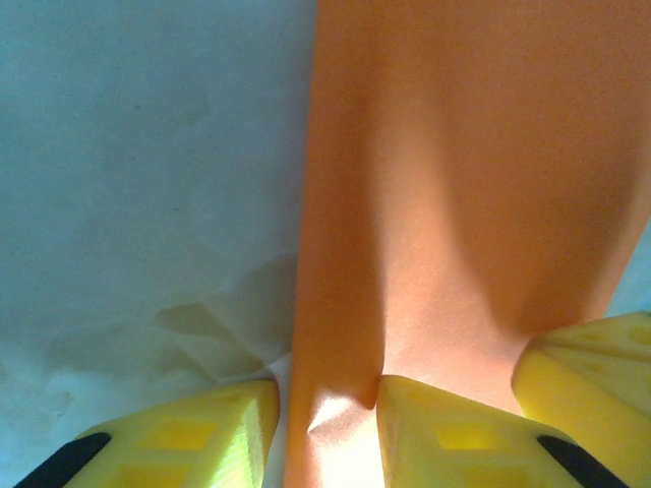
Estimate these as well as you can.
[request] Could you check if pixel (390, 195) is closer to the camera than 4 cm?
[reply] No
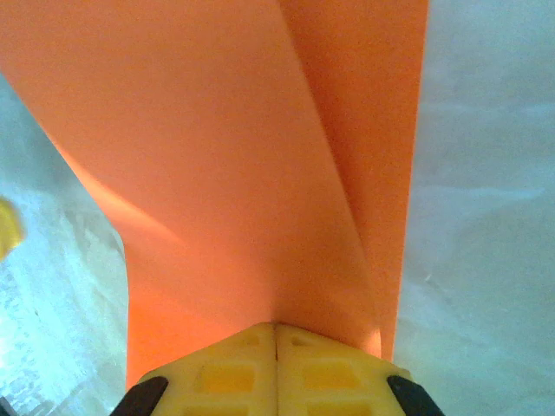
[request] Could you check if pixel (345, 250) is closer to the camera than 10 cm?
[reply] Yes
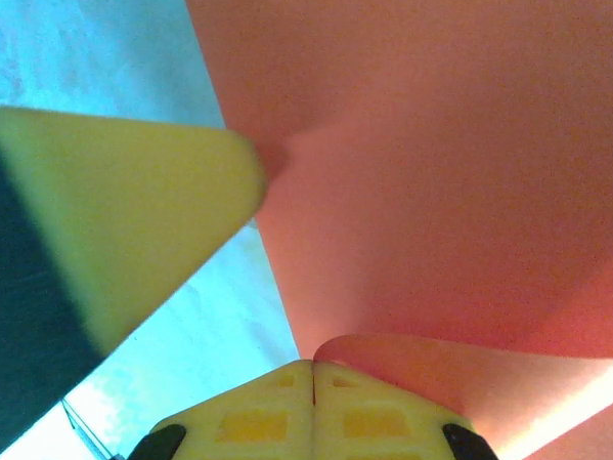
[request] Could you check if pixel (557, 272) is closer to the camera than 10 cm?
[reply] Yes
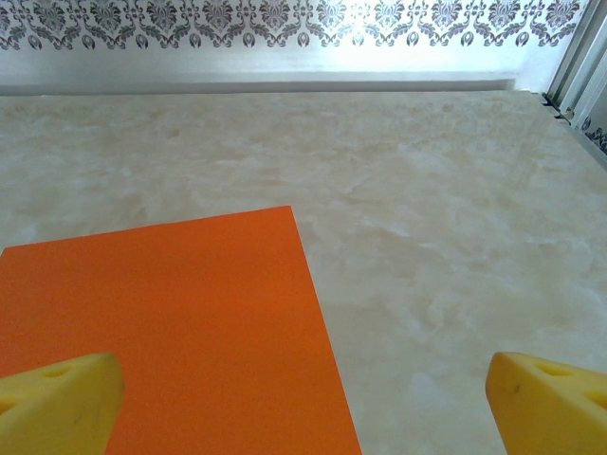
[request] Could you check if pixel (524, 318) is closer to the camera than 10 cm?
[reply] No
